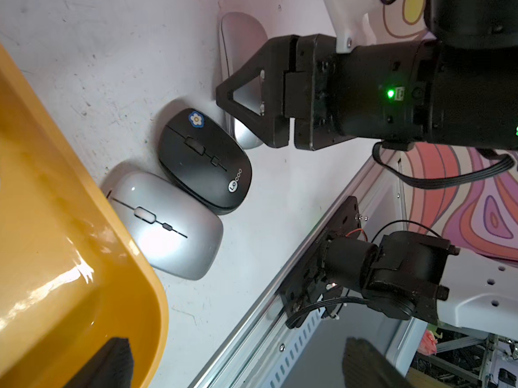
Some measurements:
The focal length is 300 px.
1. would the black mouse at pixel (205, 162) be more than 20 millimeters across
yes
